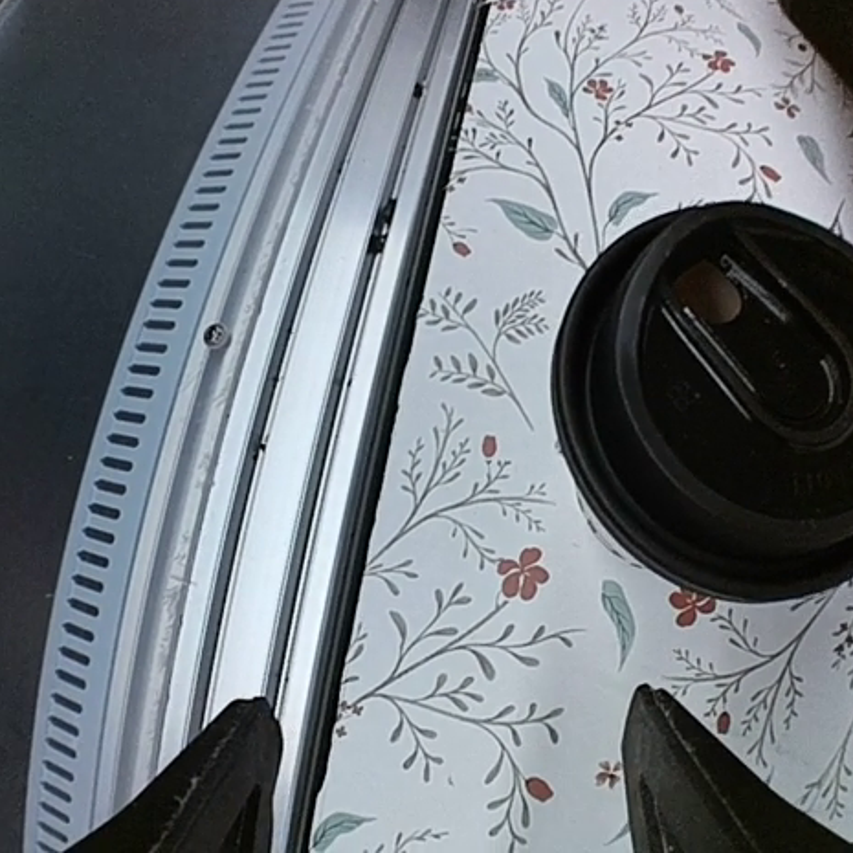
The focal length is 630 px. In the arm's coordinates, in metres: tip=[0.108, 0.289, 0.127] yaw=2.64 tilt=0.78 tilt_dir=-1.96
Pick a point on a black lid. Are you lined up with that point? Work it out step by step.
Black lid: pixel (743, 395)
Spot straight below the gripper: (487, 668)
Gap right in the picture ≈ 0.056 m
Gap up in the picture ≈ 0.054 m
Picture right, in the arm's axes = (cos(yaw), sin(yaw)) = (cos(2.64), sin(2.64)) = (-0.877, 0.481)
Picture up, in the arm's axes = (-sin(yaw), cos(yaw)) = (-0.481, -0.877)
Move = gap right × picture right + gap up × picture up = 0.056 × (-0.877, 0.481) + 0.054 × (-0.481, -0.877) = (-0.075, -0.020) m
New position = tip + move = (0.108, 0.289) + (-0.075, -0.020) = (0.033, 0.269) m
Length of the move = √((-0.075)² + (-0.020)²) = 0.078 m
Lined up (within 0.02 m)? 0.078 ≥ 0.02, so no
